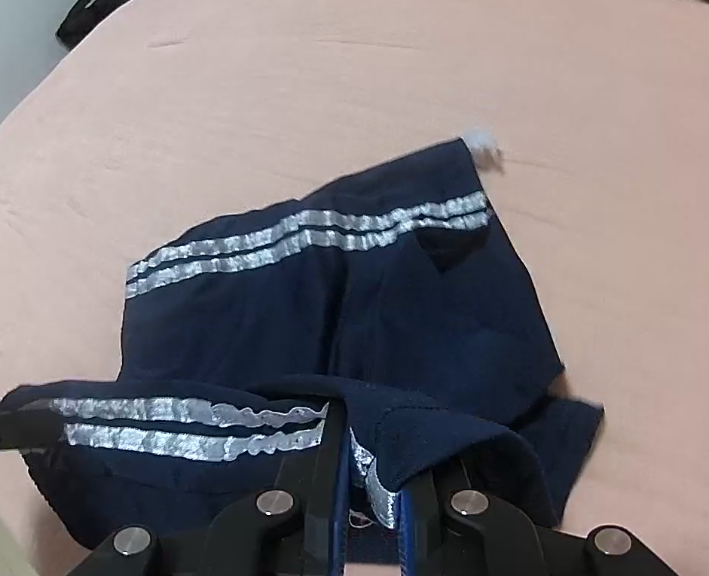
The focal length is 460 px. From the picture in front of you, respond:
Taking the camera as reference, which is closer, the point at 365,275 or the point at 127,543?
the point at 127,543

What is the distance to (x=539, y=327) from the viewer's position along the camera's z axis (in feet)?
0.800

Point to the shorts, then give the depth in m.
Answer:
(347, 309), 0.281 m

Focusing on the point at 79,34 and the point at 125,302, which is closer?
the point at 125,302

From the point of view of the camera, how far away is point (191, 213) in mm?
392

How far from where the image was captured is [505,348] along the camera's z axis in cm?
24.0

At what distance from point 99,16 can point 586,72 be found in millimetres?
2093

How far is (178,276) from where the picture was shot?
0.322m

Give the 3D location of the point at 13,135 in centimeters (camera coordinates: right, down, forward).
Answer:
(-69.0, -30.3, 71.2)

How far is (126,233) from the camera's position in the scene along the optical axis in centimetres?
40.9

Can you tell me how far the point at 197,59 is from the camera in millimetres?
565

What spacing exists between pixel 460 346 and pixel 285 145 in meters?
0.251

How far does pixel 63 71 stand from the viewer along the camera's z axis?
2.618 ft

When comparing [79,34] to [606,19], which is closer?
[606,19]

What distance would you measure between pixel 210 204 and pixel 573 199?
0.966 ft

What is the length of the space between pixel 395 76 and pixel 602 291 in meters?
0.285

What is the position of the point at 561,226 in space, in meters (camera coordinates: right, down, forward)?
(0.135, -0.041, 0.280)

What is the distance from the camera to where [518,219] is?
0.961 ft
